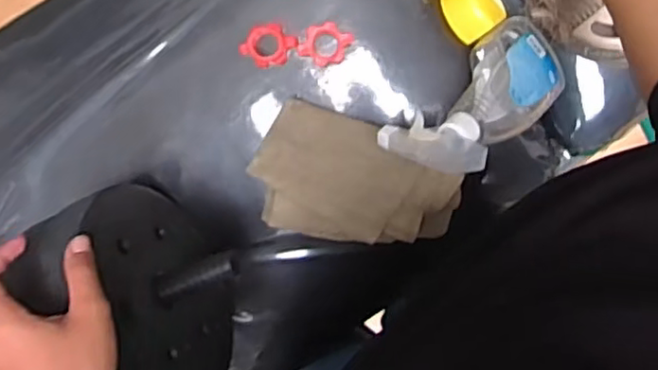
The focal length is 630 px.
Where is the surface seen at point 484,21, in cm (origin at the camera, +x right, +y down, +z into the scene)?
(15.3, -16.2, 59.6)

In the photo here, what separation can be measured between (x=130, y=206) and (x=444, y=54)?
1.053ft

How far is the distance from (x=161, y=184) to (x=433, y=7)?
31.5 centimetres

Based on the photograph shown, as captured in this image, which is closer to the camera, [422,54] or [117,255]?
[117,255]

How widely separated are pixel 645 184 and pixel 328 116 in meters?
0.33

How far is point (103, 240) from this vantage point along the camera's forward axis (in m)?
0.54

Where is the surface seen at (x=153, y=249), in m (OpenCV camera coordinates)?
(-0.140, 0.051, 0.594)

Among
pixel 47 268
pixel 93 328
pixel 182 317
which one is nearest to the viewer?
pixel 93 328

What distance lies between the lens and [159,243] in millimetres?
606

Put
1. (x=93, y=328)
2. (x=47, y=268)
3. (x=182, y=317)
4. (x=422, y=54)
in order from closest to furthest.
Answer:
(x=93, y=328), (x=47, y=268), (x=182, y=317), (x=422, y=54)

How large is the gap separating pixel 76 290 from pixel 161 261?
4.90 inches

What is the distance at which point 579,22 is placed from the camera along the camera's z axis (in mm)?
584

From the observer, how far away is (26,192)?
0.66m

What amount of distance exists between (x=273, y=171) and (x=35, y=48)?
0.28 metres

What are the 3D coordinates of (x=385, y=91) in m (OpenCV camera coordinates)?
(0.077, -0.124, 0.826)

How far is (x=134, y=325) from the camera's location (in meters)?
0.54

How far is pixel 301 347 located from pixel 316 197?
0.639ft

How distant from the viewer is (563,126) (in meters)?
0.67

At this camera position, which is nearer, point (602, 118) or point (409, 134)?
point (409, 134)

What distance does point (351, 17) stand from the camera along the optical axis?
673 mm

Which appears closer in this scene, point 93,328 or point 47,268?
point 93,328

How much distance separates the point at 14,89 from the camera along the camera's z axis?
0.69 meters

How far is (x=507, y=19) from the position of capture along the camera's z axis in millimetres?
620
